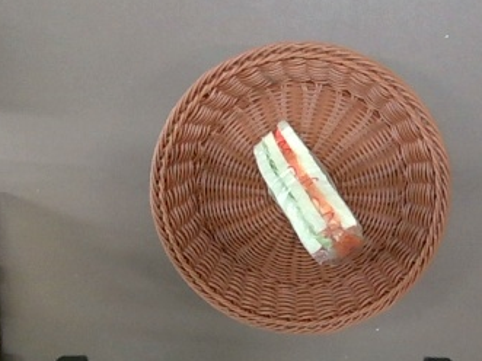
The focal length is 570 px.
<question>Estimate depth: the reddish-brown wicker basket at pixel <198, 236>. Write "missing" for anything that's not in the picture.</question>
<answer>about 597 mm</answer>
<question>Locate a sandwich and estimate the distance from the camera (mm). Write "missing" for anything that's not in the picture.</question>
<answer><307, 197>, 504 mm</answer>
